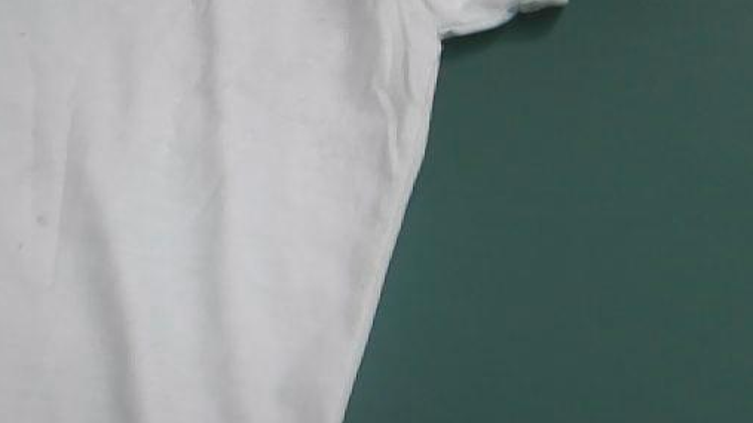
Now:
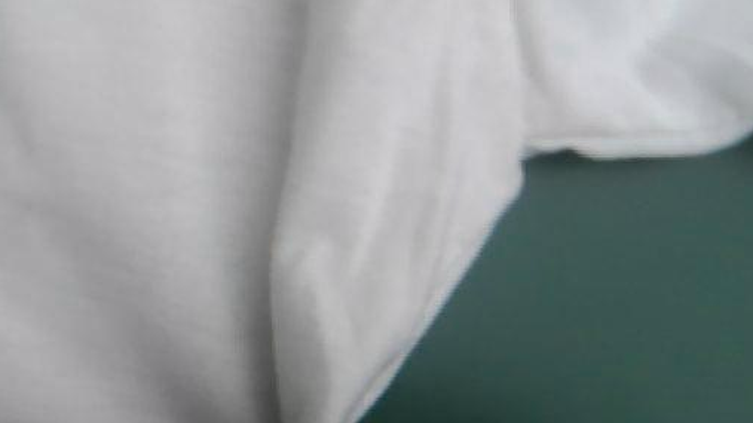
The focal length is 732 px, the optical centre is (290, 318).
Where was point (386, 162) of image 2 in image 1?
[365, 72]
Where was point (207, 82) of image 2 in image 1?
[297, 53]
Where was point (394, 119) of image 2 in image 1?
[367, 59]
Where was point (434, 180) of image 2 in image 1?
[384, 77]
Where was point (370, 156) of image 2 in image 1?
[359, 70]
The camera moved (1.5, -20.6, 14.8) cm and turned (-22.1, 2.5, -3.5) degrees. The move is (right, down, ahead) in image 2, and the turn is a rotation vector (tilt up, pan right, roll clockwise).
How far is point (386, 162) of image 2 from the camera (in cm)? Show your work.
Same point in image 1: (365, 72)
Lens distortion: small
With the camera's turn undone = (365, 72) rotated by (22.1, -2.5, 3.5) degrees = (376, -303)
Shift in y = -303 - 162 = -465 px
Pixels from centre = -303 - 318 = -621 px
Depth = (focal length * move down - pixels from centre * move ahead) / shift = (732 * (-20.6) - (-621) * 14.8) / (-465) = (-15079.2 - (-9190.8)) / (-465) = -5888.4 / (-465) = 12.7 cm
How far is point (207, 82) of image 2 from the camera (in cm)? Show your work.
Same point in image 1: (297, 53)
Lens distortion: small
With the camera's turn undone = (297, 53) rotated by (22.1, -2.5, 3.5) degrees = (293, -341)
Shift in y = -341 - 82 = -423 px
Pixels from centre = -341 - 318 = -659 px
Depth = (focal length * move down - pixels from centre * move ahead) / shift = (732 * (-20.6) - (-659) * 14.8) / (-423) = (-15079.2 - (-9753.2)) / (-423) = -5326 / (-423) = 12.6 cm
